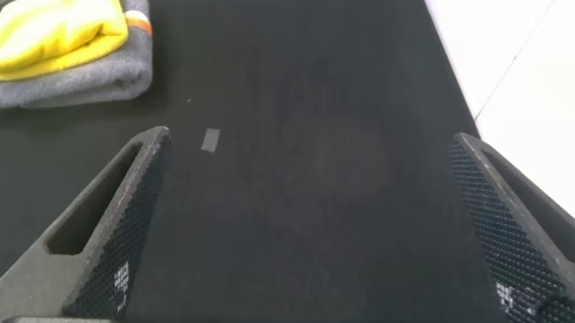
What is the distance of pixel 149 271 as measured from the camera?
0.300 m

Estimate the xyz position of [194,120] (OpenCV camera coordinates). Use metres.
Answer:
(-0.101, -0.044, 0.408)

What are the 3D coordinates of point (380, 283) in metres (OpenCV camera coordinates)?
(0.075, 0.099, 0.308)

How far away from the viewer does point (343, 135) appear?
41.1 cm

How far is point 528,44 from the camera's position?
376 millimetres

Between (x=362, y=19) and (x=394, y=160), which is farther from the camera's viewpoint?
(x=362, y=19)

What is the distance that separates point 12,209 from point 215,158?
184mm

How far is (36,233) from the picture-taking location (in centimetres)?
31.2

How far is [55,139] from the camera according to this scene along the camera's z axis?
378mm

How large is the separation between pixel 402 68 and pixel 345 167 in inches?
7.73

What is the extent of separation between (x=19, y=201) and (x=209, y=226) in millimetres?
174

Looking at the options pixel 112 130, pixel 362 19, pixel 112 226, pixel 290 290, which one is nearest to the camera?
pixel 112 226

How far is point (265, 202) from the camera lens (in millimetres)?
349

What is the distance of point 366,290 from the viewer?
0.997 feet

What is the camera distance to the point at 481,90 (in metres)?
0.456

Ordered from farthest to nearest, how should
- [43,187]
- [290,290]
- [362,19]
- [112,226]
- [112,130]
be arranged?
[362,19]
[112,130]
[43,187]
[290,290]
[112,226]

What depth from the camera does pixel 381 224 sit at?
34.4 cm

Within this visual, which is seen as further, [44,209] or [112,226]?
[44,209]

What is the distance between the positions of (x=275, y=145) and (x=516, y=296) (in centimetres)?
31.6

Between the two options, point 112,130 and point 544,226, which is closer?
point 544,226

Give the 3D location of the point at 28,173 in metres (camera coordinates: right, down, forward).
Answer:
(-0.246, 0.011, 0.350)

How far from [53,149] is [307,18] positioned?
1.259ft

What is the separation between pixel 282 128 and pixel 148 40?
190 millimetres
